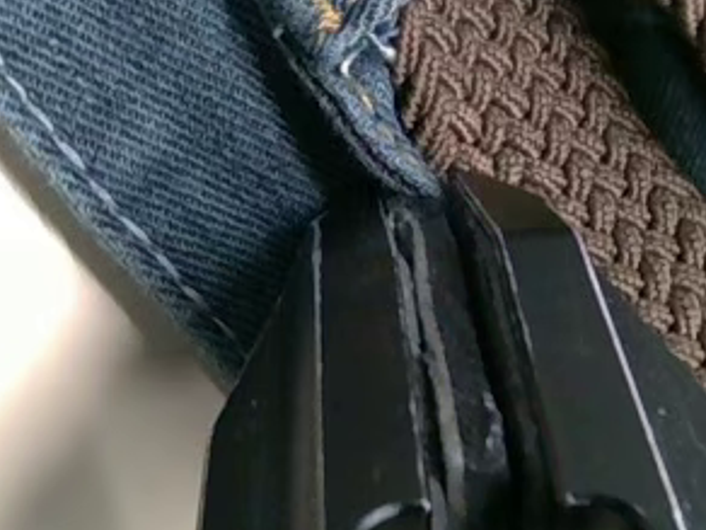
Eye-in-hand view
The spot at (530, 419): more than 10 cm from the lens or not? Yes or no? no
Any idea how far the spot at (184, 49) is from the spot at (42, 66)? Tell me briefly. Around 1.3 cm.
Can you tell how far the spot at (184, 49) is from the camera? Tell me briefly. Depth: 8.6 cm.
